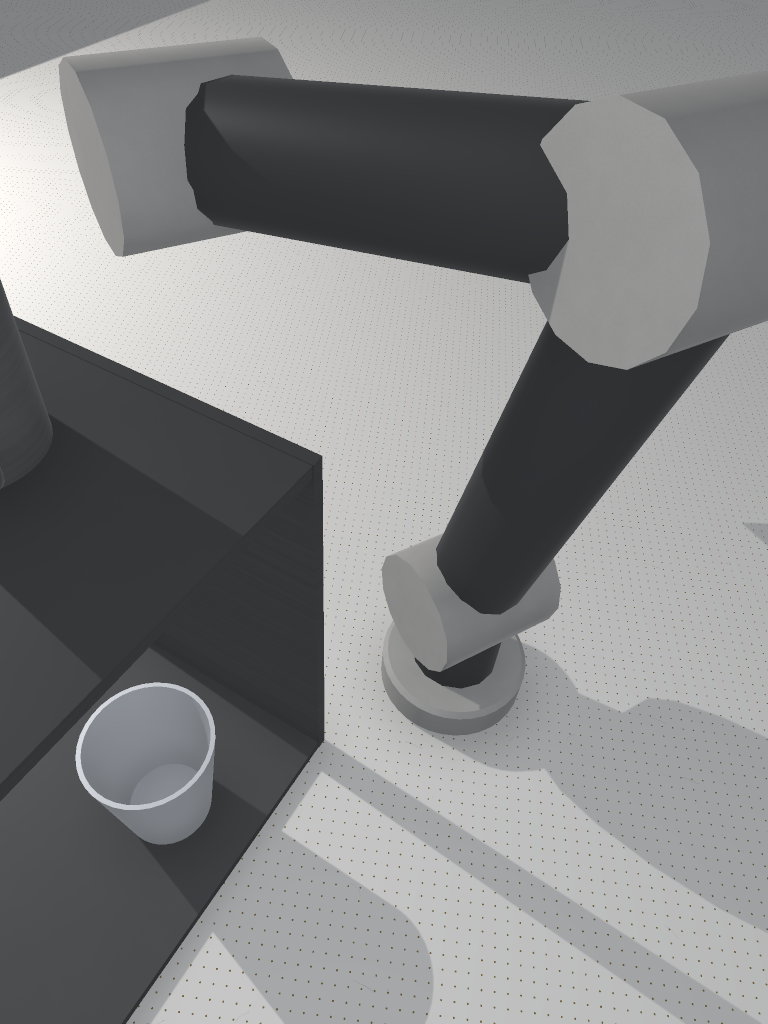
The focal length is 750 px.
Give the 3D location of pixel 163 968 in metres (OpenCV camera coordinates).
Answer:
(-0.142, 0.294, 0.483)

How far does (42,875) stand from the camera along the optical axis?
511 mm

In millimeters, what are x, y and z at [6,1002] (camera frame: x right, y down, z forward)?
(-232, 301, 461)

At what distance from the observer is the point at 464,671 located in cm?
57.7

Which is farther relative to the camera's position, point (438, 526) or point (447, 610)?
point (438, 526)

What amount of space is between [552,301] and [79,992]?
49.0 cm

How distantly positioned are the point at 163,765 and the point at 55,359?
1.025ft

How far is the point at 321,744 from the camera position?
1.952ft

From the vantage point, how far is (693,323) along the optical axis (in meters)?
0.24

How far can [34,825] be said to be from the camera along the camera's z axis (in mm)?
533

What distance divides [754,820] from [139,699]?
46.5 centimetres

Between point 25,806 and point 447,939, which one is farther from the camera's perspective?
point 25,806

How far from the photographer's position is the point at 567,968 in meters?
0.50

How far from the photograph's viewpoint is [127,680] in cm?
61.5

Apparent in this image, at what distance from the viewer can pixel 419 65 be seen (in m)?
1.74

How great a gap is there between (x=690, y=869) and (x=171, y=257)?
988mm

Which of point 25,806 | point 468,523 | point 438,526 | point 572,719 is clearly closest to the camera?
point 468,523

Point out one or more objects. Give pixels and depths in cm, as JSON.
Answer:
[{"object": "cup", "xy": [151, 760], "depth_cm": 55.4}]
